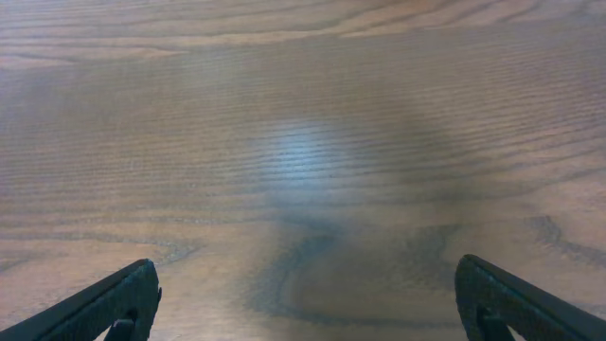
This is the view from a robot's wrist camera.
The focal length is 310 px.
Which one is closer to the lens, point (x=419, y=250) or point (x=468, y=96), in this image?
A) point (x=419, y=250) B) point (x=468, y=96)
A
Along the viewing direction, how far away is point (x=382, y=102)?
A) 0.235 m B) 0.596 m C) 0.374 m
A
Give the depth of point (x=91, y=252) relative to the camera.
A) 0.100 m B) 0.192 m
B
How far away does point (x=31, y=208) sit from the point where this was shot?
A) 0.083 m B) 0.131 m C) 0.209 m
C
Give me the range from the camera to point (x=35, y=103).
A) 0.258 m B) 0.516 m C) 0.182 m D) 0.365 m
A
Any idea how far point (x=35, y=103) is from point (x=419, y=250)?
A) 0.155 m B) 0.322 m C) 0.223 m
B
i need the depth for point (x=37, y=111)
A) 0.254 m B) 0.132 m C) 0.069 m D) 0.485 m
A
